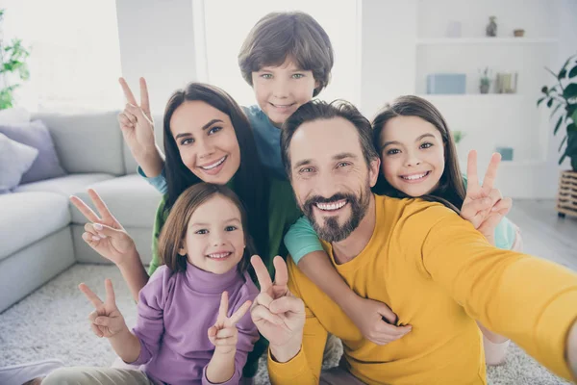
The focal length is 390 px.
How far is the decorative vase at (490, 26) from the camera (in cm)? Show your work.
Edge pixels: (491, 15), (491, 37)
Physical size ≈ 21.8 cm
Size in the image = 37 - 15 = 22 px
Depth = focal length * physical size / size in the image = 390 * 21.8 / 22 = 386.5 cm
